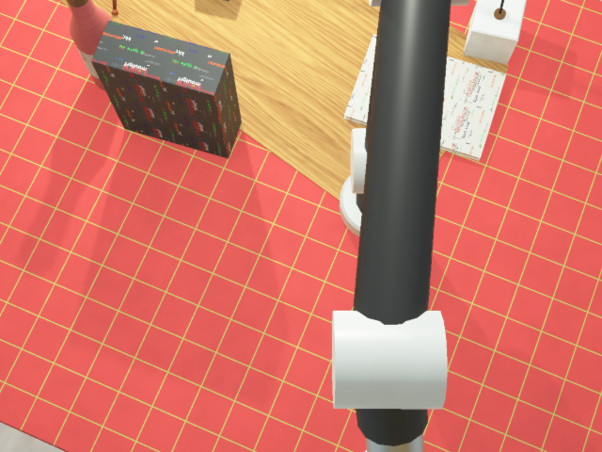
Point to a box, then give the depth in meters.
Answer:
(169,88), 1.093 meters

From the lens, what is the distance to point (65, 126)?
129.6 cm

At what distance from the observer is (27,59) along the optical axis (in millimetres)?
1328

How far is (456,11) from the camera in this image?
134.8 cm

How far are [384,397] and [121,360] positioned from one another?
59.9 centimetres

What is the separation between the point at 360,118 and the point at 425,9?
1.790ft

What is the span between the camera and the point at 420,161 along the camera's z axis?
0.717 metres

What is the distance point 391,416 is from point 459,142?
25.31 inches

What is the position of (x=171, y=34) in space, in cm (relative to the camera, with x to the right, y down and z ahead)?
(-19.5, -28.9, 133.6)

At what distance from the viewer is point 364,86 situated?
129.8 centimetres

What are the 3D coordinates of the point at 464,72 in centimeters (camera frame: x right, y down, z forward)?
(23.9, -22.4, 130.4)

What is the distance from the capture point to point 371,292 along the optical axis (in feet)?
2.299

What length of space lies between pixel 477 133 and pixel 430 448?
44.6 cm

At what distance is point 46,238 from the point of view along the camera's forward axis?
124.7cm

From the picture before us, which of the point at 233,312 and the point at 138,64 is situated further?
the point at 233,312

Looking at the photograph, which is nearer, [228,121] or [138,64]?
[138,64]

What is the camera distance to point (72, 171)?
1.276 m

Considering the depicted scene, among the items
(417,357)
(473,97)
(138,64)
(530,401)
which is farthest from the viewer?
(473,97)
